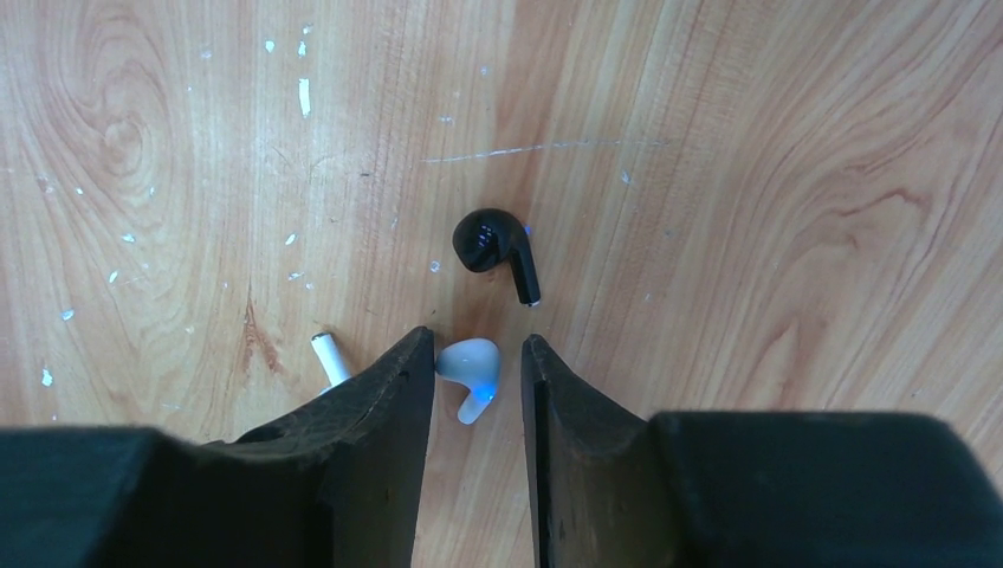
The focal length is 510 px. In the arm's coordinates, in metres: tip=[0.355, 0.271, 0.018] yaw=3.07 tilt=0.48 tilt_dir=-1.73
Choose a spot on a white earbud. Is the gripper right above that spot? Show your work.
White earbud: pixel (468, 366)
Going straight down, the gripper lands at: (476, 342)
Error right in the picture ≈ -0.002 m
Error up in the picture ≈ -0.005 m
Picture right, in the arm's axes = (cos(yaw), sin(yaw)) = (cos(3.07), sin(3.07)) = (-0.997, 0.072)
Picture up, in the arm's axes = (-sin(yaw), cos(yaw)) = (-0.072, -0.997)
Move = error right · picture right + error up · picture up = -0.002 · (-0.997, 0.072) + (-0.005) · (-0.072, -0.997) = (0.002, 0.005) m
Target = tip + move = (0.355, 0.271) + (0.002, 0.005) = (0.357, 0.276) m
Length of the move = √(0.002² + 0.005²) = 0.005 m
Lined up (within 0.02 m)? 0.005 < 0.02, so yes
